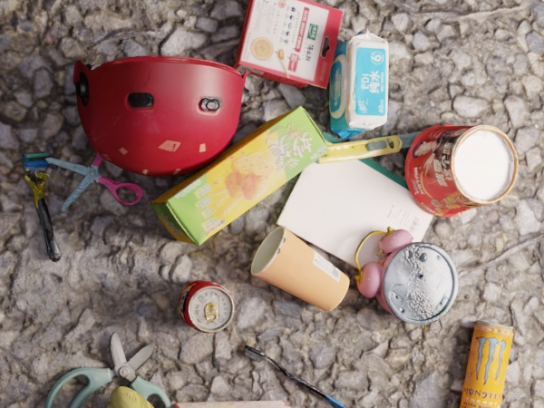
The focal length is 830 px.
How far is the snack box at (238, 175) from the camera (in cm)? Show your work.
Opposite edges: (167, 230), (316, 125)
Physical span across the line of sight ≈ 23.6 cm
Span in pixels = sqrt((316 - 167)^2 + (230 - 125)^2) = 182 px
Depth = focal length * physical span / span in pixels = 830 * 23.6 / 182 = 107.6 cm
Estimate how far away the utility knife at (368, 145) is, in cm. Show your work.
Opposite edges: (317, 161), (419, 133)
Physical span across the line of sight ≈ 15.1 cm
Span in pixels = sqrt((419 - 317)^2 + (161 - 133)^2) = 106 px
Depth = focal length * physical span / span in pixels = 830 * 15.1 / 106 = 118.2 cm
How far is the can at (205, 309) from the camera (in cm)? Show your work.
Opposite edges: (177, 306), (233, 306)
Physical span across the line of sight ≈ 7.4 cm
Span in pixels = 233 - 177 = 56 px
Depth = focal length * physical span / span in pixels = 830 * 7.4 / 56 = 109.7 cm
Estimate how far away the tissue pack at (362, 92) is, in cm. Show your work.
Opposite edges: (359, 32), (358, 135)
Physical span across the line of sight ≈ 14.1 cm
Span in pixels = sqrt((359 - 358)^2 + (135 - 32)^2) = 103 px
Depth = focal length * physical span / span in pixels = 830 * 14.1 / 103 = 113.6 cm
